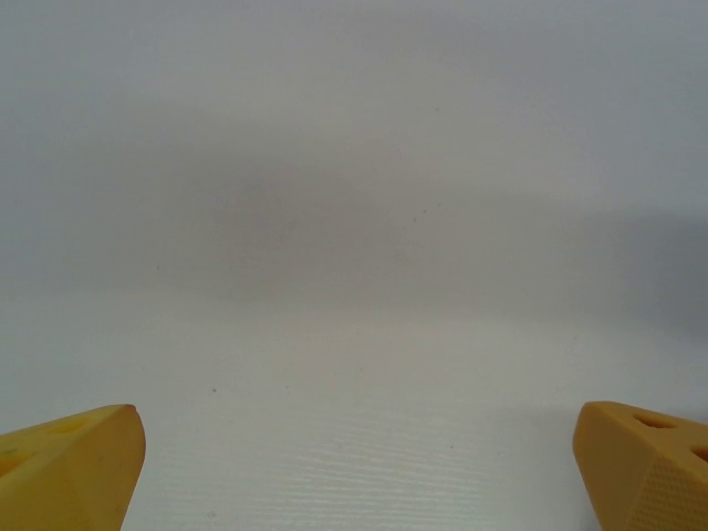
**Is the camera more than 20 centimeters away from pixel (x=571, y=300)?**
yes

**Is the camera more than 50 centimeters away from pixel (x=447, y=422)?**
no

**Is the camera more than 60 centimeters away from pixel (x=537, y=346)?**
no

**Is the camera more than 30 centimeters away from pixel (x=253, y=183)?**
no

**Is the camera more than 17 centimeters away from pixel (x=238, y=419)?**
yes

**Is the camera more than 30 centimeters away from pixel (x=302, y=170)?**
no

